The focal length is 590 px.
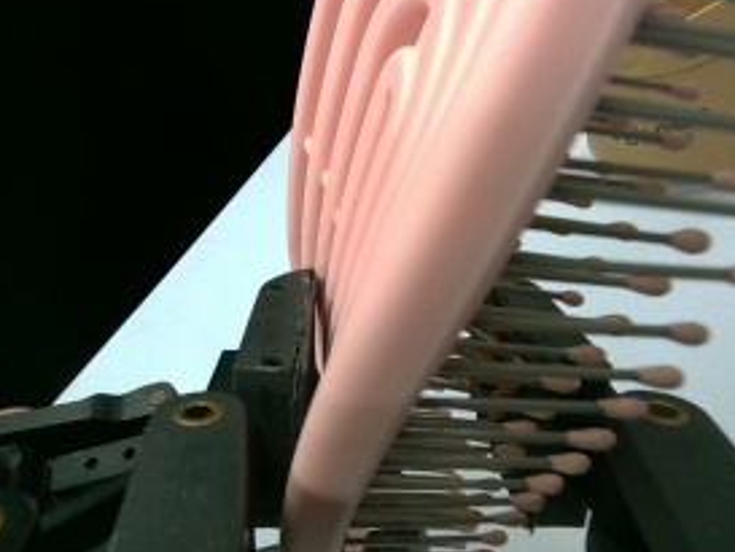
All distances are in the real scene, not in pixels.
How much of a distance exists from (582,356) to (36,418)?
0.141 metres

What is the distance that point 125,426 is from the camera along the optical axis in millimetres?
154

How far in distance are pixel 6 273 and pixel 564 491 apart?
1163 millimetres

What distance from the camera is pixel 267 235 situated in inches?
18.44

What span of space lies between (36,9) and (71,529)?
1.229 m

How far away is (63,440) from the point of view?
0.151 metres

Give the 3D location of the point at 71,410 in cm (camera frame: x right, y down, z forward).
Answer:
(-7.9, 3.6, 15.3)

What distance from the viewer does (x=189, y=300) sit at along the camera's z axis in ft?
1.569

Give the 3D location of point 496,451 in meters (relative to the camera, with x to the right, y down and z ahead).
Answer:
(0.017, 0.023, 0.079)

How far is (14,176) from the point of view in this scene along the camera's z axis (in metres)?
1.016

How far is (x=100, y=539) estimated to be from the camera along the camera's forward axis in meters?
0.065

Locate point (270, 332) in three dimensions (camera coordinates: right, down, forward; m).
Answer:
(-0.014, 0.008, 0.087)

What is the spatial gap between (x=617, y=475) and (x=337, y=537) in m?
0.033

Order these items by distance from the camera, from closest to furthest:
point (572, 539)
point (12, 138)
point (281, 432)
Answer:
point (281, 432)
point (572, 539)
point (12, 138)

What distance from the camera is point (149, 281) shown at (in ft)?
4.009

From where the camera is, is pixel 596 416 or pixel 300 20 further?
pixel 300 20

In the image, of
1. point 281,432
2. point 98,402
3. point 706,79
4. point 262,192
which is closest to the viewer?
point 281,432

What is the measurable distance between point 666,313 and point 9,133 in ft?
3.642

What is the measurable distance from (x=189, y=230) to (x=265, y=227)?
868mm

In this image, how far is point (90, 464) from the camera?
0.148 meters

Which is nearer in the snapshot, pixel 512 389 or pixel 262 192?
pixel 512 389

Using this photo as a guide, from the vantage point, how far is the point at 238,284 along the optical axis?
442 mm

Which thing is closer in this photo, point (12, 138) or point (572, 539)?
point (572, 539)
